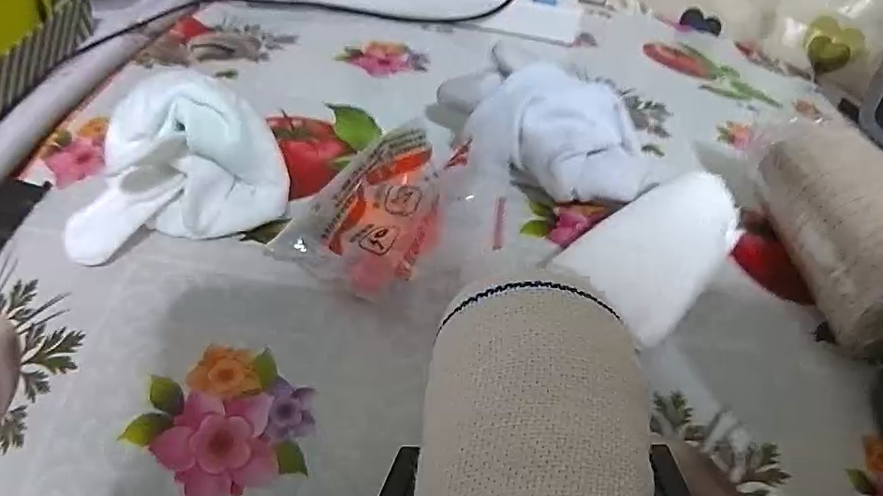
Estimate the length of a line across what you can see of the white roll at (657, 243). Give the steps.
Actual size ≈ 4.9 cm
Edges: (619, 210), (708, 286)
Size in the image = √((708 − 619)² + (286 − 210)²) = 117 px
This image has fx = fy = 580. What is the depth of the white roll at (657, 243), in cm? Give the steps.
Distance from the camera = focal length × actual size ÷ size in the image = 580 × 4.9 ÷ 117 = 24.3 cm
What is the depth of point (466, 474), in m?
0.09
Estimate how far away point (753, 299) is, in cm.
24.7
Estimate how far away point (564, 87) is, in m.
0.23
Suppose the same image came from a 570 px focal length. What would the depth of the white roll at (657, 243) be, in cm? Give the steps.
Distance from the camera = focal length × actual size ÷ size in the image = 570 × 4.9 ÷ 117 = 23.9 cm
